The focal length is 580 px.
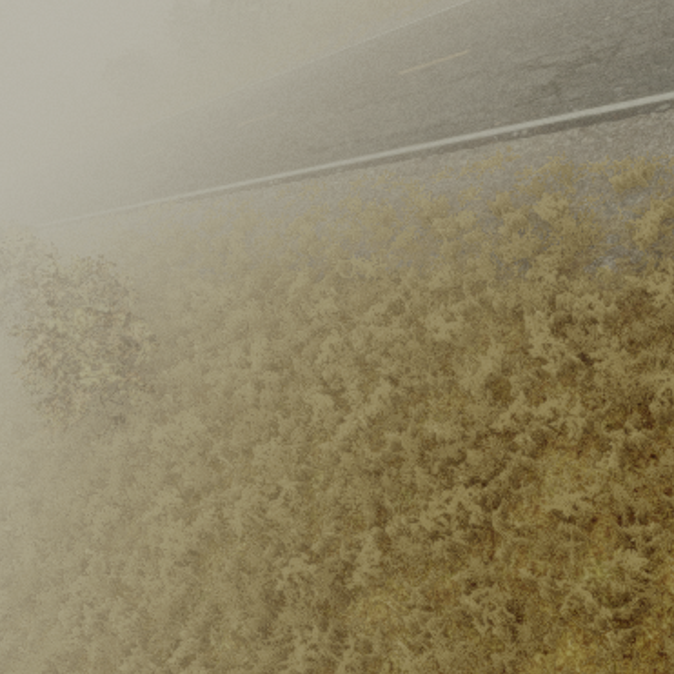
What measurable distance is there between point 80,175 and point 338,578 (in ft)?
93.9

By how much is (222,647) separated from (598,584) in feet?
16.1

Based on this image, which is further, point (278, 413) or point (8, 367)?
point (8, 367)

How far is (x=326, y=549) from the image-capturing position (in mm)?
8210

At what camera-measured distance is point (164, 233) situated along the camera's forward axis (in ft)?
56.4

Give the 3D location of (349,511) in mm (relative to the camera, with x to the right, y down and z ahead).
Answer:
(153, 2291, 8005)

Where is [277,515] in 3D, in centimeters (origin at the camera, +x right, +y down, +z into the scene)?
(-85, 242, 825)

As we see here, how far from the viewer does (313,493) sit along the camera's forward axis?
8968mm

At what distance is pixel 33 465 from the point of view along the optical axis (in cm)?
1320

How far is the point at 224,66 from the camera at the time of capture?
2825 cm

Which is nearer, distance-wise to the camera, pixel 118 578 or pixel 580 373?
pixel 580 373

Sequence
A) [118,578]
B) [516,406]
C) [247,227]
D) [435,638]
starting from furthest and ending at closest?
[247,227] → [118,578] → [516,406] → [435,638]

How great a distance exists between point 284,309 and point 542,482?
19.4 feet

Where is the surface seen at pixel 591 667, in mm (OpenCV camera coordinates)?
(2400, 3102, 5880)

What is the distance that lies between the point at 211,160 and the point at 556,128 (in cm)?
1281

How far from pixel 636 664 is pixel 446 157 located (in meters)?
9.64

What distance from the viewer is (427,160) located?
41.7 ft

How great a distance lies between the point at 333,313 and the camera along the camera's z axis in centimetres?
1125

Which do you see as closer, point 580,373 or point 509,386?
point 580,373

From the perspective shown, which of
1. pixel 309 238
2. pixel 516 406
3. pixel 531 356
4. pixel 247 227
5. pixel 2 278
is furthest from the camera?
pixel 2 278

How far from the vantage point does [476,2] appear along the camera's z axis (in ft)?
53.9

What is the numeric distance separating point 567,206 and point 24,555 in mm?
11543

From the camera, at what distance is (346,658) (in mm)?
6575
